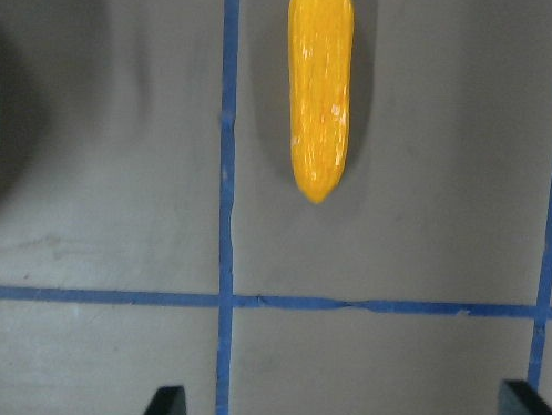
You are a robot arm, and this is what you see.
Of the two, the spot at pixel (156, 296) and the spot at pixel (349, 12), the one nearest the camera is the spot at pixel (349, 12).
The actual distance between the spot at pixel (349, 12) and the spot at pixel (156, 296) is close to 0.24 metres.
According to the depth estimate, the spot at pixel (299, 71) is 0.32 metres from the camera.
